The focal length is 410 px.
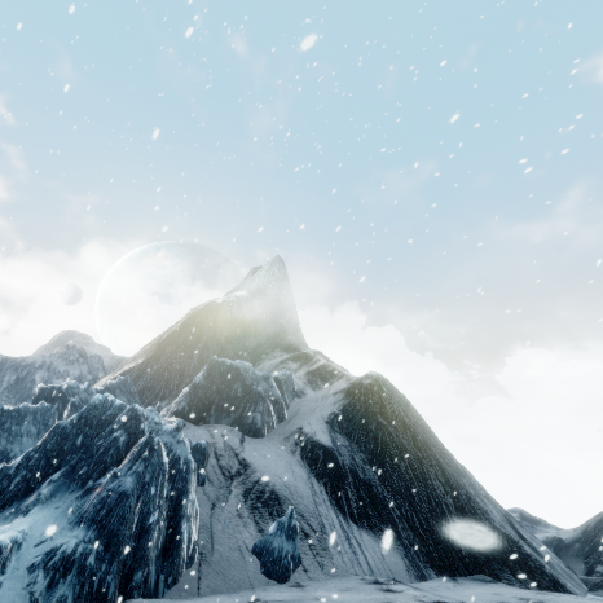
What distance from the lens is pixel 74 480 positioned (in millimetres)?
12495

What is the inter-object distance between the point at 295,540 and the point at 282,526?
2.06 ft

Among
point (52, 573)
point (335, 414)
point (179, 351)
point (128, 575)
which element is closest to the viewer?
point (52, 573)

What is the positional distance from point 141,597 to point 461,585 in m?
11.1

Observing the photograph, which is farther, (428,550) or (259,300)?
(259,300)

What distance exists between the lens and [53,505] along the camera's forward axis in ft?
37.3

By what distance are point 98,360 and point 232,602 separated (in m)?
76.8

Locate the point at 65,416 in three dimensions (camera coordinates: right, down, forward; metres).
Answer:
(-16.23, 8.03, 27.47)

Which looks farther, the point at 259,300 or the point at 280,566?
the point at 259,300

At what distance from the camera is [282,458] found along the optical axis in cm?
1843

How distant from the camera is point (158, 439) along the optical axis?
14020 millimetres

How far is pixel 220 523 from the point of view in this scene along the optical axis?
1400 centimetres

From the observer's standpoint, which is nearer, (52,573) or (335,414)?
(52,573)

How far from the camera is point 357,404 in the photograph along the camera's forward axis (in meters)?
23.3

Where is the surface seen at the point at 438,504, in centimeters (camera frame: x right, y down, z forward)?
(614, 929, 1847)

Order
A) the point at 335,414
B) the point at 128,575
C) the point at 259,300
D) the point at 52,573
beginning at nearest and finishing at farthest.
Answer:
1. the point at 52,573
2. the point at 128,575
3. the point at 335,414
4. the point at 259,300

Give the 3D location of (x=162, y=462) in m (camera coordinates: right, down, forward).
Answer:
(-4.68, 5.48, 13.44)

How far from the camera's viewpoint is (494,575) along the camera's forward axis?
53.2ft

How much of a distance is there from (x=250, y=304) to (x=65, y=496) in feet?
119

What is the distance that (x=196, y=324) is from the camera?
4236 cm

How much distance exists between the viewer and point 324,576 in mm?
12556

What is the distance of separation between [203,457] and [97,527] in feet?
21.4

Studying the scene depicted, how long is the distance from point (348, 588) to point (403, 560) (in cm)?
423
